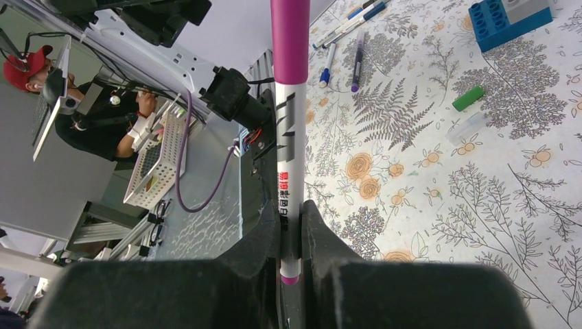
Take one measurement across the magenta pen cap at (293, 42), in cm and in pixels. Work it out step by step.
Actual size: about 1.1 cm
Opposite edges: (272, 42), (308, 42)
Apparent size = 308 - 272 = 36 px
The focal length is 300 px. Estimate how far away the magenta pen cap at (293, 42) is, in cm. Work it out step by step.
Depth = focal length * actual size / apparent size = 300 * 1.1 / 36 = 9.2 cm
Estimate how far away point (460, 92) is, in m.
0.338
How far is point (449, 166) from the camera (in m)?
0.306
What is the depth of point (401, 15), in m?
0.481
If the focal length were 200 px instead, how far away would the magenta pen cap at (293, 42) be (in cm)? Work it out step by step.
Depth = focal length * actual size / apparent size = 200 * 1.1 / 36 = 6.1 cm
